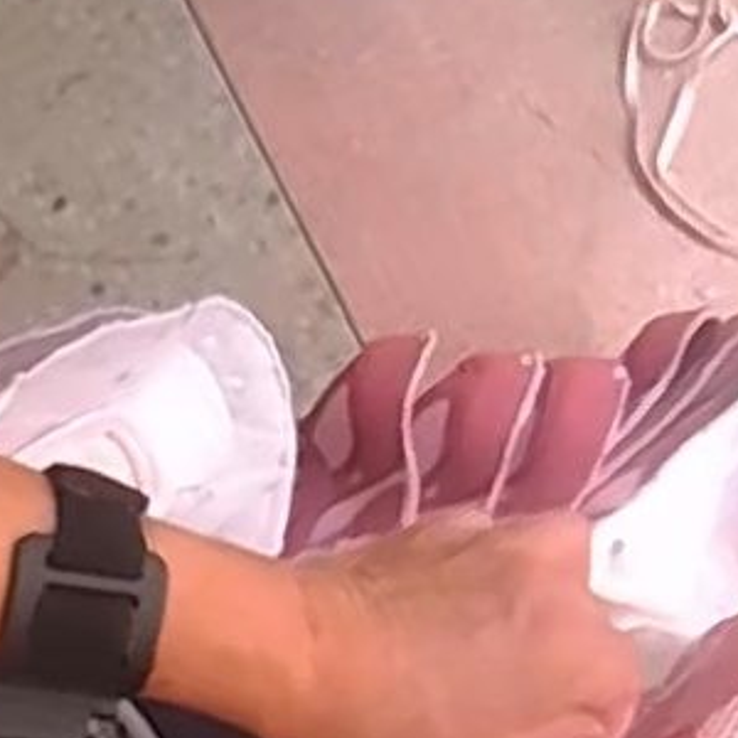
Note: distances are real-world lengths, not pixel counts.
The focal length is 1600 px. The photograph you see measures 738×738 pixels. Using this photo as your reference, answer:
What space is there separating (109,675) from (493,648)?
0.10m

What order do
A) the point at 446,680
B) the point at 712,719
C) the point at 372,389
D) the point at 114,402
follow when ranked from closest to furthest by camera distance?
the point at 446,680 < the point at 712,719 < the point at 114,402 < the point at 372,389

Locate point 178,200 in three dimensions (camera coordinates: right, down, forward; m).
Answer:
(-0.120, -0.106, 1.035)

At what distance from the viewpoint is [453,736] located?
392 mm

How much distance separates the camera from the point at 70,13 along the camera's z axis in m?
1.07

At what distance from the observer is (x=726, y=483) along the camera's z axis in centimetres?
86.5

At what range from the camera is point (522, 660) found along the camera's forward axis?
0.40m

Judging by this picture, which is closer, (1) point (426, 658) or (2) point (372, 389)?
(1) point (426, 658)

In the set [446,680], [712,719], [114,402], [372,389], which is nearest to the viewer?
[446,680]

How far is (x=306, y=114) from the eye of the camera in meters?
1.05

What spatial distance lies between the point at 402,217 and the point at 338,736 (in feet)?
2.14

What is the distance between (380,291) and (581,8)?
0.804 feet

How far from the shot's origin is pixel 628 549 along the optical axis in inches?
33.05

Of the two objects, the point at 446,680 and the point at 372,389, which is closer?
the point at 446,680

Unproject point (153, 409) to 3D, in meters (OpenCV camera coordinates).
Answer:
(-0.094, 0.018, 0.706)

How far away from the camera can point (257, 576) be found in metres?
0.39

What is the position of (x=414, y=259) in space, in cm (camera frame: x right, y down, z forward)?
(2.9, -6.7, 99.8)

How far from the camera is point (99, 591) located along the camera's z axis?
1.151 ft

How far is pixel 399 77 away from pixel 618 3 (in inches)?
6.17

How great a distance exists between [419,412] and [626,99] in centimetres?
36.0

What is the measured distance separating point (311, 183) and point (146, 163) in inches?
4.22

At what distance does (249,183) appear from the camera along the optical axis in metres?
1.03

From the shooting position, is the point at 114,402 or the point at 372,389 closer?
the point at 114,402
